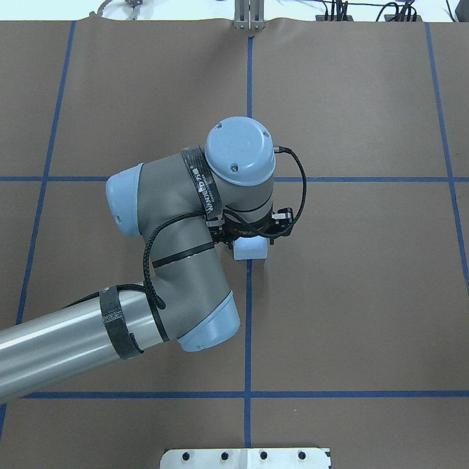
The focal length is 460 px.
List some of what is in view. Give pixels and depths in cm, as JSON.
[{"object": "aluminium frame post", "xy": [249, 14], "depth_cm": 99.2}]
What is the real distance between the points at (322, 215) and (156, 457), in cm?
50.4
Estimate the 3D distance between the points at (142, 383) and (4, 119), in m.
0.615
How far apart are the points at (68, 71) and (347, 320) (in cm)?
77.9
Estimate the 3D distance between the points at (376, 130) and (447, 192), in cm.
18.9
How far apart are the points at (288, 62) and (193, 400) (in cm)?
72.0
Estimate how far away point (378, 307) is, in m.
0.815
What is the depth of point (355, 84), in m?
0.983
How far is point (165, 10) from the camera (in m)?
1.194
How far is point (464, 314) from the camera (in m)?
0.810
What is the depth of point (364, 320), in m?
0.802
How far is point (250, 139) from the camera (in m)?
0.492
